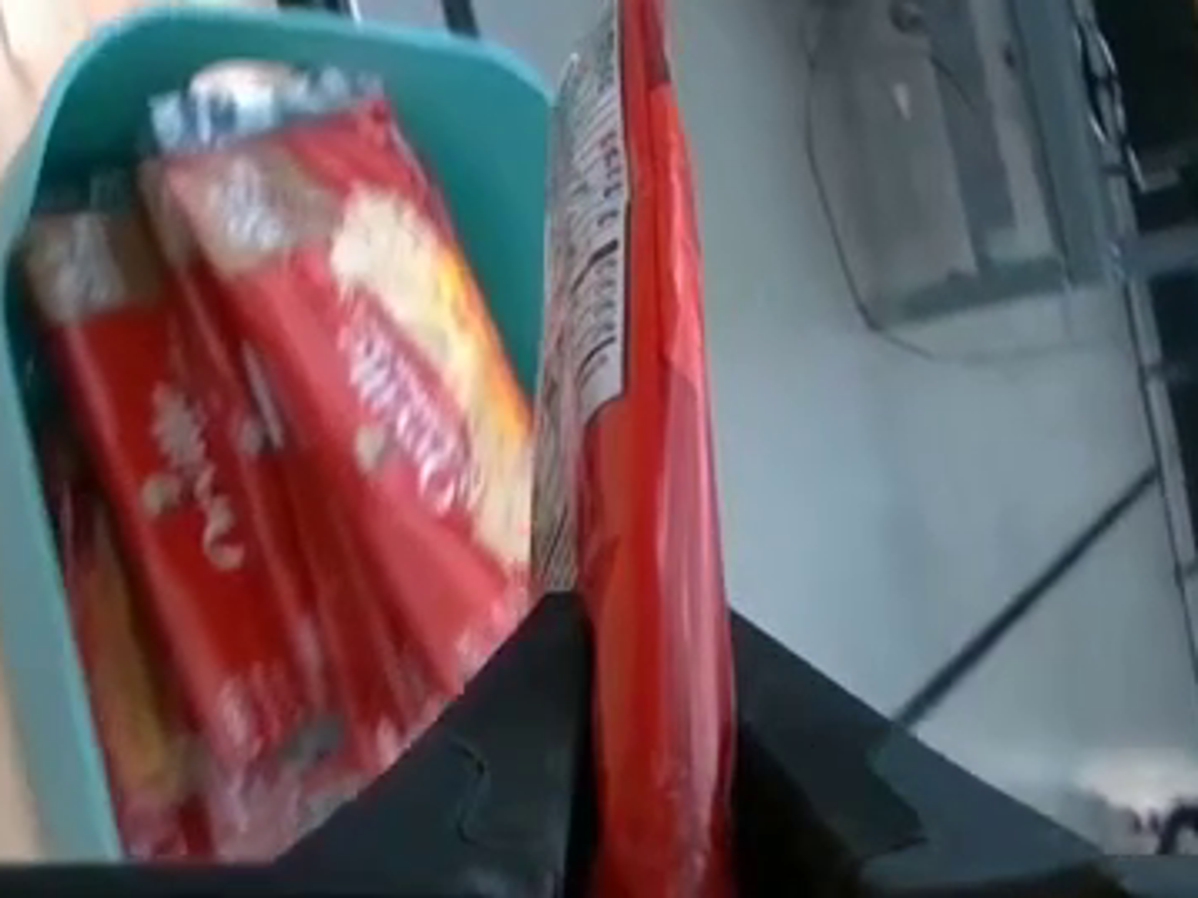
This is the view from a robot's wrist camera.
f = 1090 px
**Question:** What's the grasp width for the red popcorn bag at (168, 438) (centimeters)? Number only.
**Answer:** 4.0

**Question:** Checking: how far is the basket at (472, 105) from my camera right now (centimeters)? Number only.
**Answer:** 34.0

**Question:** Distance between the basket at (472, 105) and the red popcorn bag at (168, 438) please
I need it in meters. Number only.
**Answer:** 0.139

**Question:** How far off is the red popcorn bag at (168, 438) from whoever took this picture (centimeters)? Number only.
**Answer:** 29.4

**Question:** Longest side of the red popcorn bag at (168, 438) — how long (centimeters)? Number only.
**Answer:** 15.4

